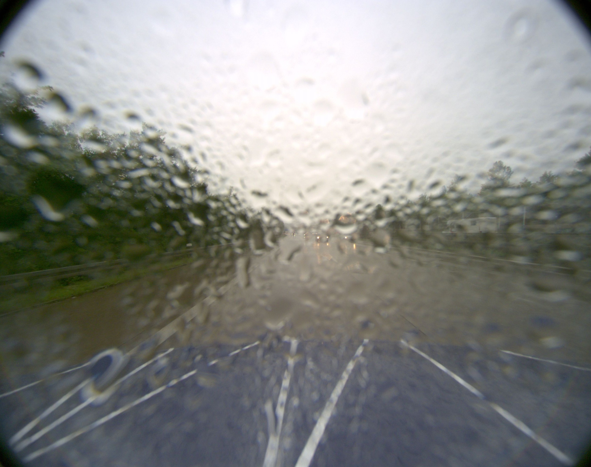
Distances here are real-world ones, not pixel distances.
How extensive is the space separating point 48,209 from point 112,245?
4955 millimetres

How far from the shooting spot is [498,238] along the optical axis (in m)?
11.3

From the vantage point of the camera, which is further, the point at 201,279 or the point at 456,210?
the point at 456,210

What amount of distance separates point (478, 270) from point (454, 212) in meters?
51.0

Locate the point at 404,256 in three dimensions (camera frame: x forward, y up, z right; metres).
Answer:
(12.15, -1.22, 6.32)

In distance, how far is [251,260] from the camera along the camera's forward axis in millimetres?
12899

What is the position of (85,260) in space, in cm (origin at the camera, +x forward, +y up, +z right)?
(971, -117, -987)

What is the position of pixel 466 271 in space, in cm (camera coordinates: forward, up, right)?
(786, -134, 642)

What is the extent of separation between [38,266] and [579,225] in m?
49.3

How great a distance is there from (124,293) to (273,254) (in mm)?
10303

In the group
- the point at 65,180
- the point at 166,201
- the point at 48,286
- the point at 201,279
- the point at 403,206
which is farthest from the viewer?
the point at 403,206

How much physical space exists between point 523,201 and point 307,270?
44.0 meters

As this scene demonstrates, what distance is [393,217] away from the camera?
77.7 m

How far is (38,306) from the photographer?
187 inches

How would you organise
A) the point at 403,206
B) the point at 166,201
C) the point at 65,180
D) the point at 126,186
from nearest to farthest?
1. the point at 65,180
2. the point at 126,186
3. the point at 166,201
4. the point at 403,206

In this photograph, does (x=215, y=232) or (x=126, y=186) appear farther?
(x=215, y=232)

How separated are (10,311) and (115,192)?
12136 mm

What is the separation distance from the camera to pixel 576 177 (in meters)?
31.9

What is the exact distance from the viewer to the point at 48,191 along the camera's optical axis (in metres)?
9.67

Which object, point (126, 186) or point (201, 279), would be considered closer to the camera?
point (201, 279)

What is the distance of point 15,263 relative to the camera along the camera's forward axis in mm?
8097

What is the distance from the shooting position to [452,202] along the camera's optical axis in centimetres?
5266

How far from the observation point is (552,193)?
32.5 metres
